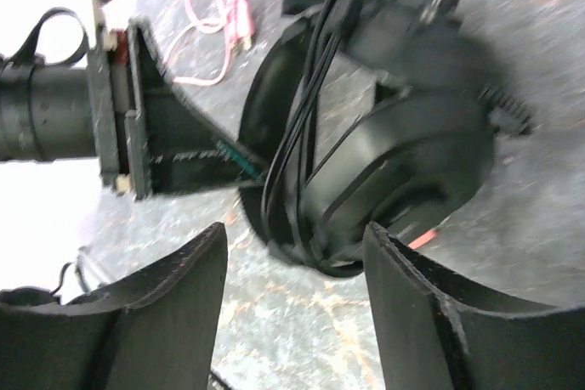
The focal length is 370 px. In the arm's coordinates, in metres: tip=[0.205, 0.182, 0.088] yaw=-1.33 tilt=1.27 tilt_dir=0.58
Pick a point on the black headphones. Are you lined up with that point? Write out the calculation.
Black headphones: at (405, 168)
Going straight down, the gripper lands at: (315, 230)
Offset right in the image ≈ 0.046 m
Offset up in the image ≈ 0.018 m
Image right, in the arm's axes = (cos(yaw), sin(yaw)) = (cos(-1.33), sin(-1.33)) = (0.238, -0.971)
Image up, in the arm's axes = (-sin(yaw), cos(yaw)) = (0.971, 0.238)
Move = offset right × image right + offset up × image up = 0.046 × (0.238, -0.971) + 0.018 × (0.971, 0.238) = (0.028, -0.040) m
Goal = tip + move = (0.205, 0.182) + (0.028, -0.040) = (0.233, 0.142) m
Distance to move = √(0.028² + (-0.040)²) = 0.049 m
Lined up (within 0.02 m)? 0.049 ≥ 0.02, so no
